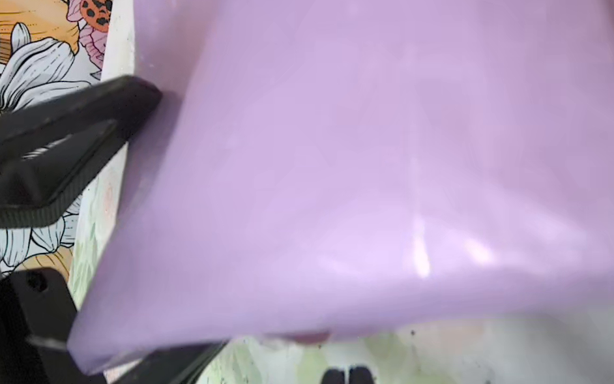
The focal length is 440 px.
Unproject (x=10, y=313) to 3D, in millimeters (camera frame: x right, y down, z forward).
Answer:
(-91, 34, 150)

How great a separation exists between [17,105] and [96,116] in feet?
2.175

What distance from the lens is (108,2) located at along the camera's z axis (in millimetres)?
718

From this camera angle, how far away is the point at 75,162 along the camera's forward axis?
14.9cm

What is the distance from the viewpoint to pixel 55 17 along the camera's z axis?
0.685 meters

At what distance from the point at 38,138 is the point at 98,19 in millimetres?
692

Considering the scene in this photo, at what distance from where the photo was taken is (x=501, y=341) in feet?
0.373

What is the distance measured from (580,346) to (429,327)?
0.044 meters

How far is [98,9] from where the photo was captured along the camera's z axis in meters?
0.712

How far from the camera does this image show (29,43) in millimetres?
673

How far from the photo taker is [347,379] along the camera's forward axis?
0.093 m

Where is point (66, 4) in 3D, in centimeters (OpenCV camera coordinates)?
(-36.8, -27.3, 69.0)

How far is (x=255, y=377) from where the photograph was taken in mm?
217

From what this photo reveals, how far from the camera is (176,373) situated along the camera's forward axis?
0.352ft

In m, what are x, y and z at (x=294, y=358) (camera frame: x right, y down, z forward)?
(-0.004, 0.064, 0.192)
